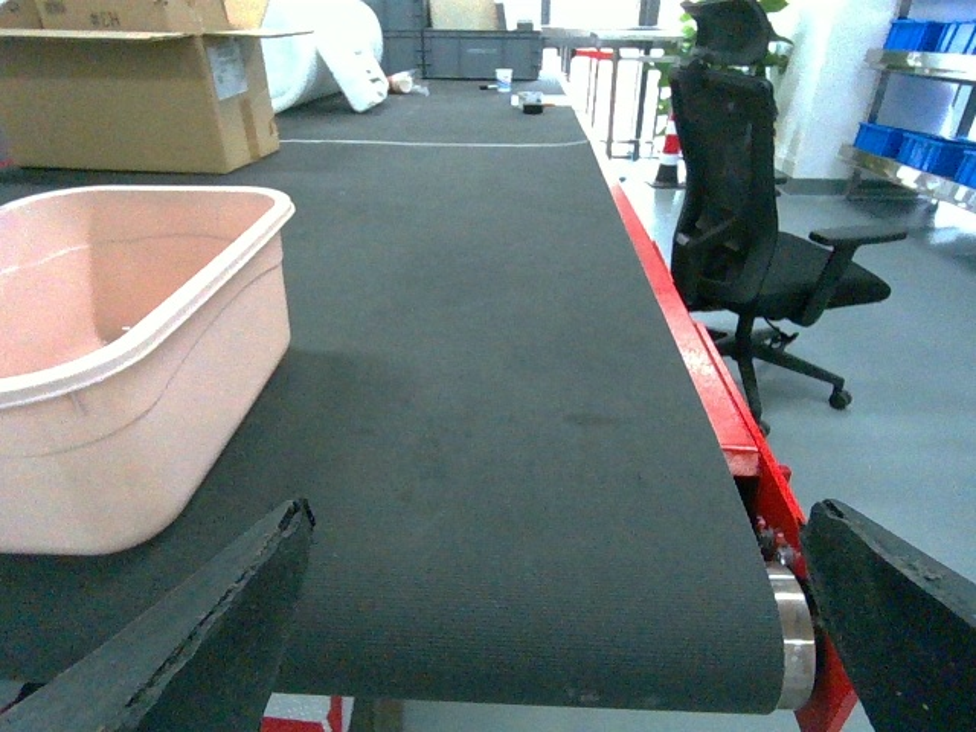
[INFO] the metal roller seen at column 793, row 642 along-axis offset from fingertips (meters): 0.15
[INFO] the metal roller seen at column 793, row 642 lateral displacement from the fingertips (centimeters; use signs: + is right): 16
